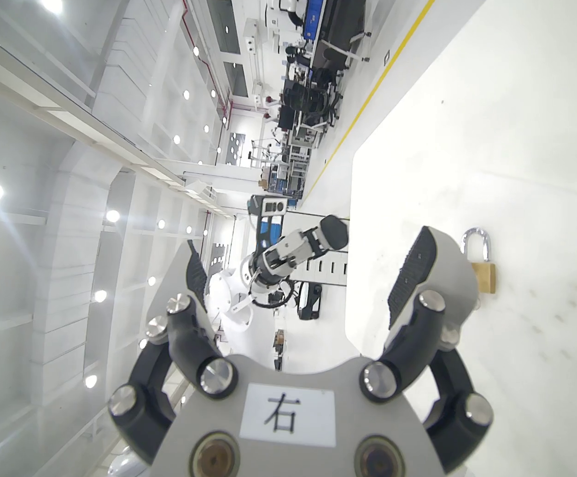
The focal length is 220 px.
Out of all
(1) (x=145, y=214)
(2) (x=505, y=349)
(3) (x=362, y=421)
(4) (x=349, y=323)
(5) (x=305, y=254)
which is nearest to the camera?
(3) (x=362, y=421)

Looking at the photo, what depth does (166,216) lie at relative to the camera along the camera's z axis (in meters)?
4.71

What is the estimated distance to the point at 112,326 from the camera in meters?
3.53

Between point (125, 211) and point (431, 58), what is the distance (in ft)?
14.15

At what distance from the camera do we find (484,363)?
0.23 m

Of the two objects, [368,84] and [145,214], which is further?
[145,214]

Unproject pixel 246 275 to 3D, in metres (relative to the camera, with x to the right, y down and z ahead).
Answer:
(-0.068, 0.059, 0.366)

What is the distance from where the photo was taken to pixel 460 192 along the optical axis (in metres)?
0.28

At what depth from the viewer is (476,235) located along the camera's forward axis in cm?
25.4

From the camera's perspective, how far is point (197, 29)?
163.46 inches

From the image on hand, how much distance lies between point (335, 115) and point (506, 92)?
4.09 metres

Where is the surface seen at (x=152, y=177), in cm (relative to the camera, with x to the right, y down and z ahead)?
(-254.1, -115.1, 399.7)

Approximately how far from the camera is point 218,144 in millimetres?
5723

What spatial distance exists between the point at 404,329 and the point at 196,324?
0.230 feet

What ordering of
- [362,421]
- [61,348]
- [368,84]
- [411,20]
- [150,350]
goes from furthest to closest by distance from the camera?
[61,348], [368,84], [411,20], [150,350], [362,421]

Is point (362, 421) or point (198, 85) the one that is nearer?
point (362, 421)

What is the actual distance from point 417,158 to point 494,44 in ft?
0.59

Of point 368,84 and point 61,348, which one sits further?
point 61,348

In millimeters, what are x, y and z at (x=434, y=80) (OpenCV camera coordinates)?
(242, -260, 334)

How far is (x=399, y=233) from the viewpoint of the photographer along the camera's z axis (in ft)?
1.39

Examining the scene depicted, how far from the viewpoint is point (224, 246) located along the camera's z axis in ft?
20.13

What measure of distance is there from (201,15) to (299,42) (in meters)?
2.74

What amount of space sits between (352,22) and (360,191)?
2607mm
